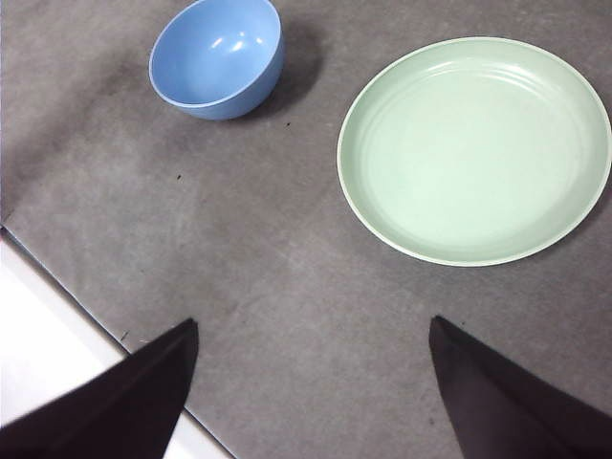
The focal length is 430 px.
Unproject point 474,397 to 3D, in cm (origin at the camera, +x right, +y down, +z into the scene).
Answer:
(3.5, 3.7, 9.5)

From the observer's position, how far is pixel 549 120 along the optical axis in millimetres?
342

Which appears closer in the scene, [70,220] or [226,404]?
[226,404]

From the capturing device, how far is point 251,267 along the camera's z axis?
0.375 m

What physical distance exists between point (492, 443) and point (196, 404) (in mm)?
304

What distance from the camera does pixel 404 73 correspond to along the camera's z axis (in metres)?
0.380

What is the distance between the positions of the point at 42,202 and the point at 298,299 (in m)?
0.318

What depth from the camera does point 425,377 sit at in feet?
1.009

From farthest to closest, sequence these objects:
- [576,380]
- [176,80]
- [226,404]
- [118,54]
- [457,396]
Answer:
[118,54]
[176,80]
[226,404]
[576,380]
[457,396]

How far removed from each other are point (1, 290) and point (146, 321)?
7.15 inches

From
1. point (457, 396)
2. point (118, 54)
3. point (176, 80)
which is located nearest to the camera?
point (457, 396)

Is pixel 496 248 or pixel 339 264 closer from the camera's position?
pixel 496 248

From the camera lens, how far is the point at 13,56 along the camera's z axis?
58.4cm

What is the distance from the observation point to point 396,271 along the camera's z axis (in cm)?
34.0

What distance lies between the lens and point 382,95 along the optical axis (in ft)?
1.253

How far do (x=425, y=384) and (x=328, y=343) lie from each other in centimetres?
7.6

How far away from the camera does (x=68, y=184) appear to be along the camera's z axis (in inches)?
18.52

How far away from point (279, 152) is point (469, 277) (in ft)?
0.671

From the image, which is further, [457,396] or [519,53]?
[519,53]

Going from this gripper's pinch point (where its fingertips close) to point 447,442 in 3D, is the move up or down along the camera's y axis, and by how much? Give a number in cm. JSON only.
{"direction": "down", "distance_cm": 11.4}

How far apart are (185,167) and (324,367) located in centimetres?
24.1

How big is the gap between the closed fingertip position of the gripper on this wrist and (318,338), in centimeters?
22.2

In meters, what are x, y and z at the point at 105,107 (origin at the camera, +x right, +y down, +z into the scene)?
(-0.239, -0.139, 0.498)

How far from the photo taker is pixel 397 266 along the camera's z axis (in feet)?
1.120

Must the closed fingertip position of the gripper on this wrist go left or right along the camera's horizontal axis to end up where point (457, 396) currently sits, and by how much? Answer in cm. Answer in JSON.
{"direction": "right", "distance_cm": 3.3}

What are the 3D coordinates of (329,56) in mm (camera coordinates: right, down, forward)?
(16, -173, 435)

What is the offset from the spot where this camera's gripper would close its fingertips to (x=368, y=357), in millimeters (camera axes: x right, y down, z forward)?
(40, 67, 200)
